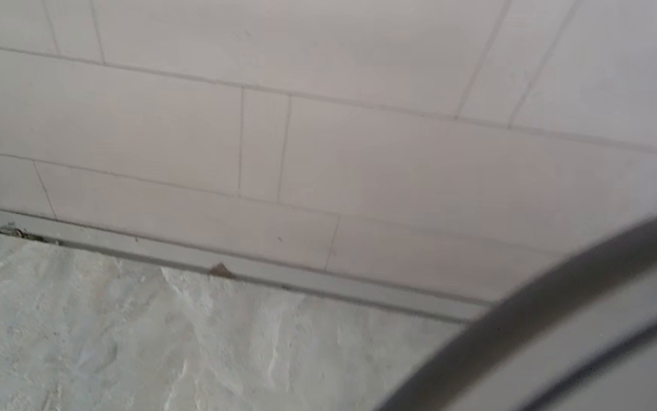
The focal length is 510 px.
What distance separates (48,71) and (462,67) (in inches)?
12.60

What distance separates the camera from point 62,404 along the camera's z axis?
406 mm

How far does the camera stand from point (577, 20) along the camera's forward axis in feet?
1.13

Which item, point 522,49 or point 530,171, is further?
point 530,171

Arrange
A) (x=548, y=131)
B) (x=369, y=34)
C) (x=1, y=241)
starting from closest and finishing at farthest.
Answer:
(x=369, y=34) → (x=548, y=131) → (x=1, y=241)

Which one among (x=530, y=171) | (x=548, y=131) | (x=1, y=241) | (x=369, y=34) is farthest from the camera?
(x=1, y=241)

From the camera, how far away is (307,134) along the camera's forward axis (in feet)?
1.40

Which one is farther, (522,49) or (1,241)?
(1,241)

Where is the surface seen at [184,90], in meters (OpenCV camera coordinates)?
(-0.119, -0.086, 0.399)

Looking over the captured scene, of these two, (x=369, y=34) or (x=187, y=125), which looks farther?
(x=187, y=125)

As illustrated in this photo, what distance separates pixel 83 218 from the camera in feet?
1.75

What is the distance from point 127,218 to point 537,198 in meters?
0.39

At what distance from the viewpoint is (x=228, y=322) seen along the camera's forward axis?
18.89 inches

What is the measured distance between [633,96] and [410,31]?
0.502ft

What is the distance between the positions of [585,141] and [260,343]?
0.30 meters

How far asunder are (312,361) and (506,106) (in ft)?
0.85

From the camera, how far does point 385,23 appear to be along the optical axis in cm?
35.0

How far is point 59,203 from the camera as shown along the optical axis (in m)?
0.52

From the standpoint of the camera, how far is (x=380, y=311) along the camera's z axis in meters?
0.52

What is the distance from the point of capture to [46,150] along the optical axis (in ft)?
1.51

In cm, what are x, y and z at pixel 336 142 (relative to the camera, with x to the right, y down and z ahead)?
(0.2, -4.7, 42.9)

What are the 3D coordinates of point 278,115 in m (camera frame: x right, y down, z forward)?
(-0.044, -0.066, 0.414)

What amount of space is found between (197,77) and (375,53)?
0.14 m
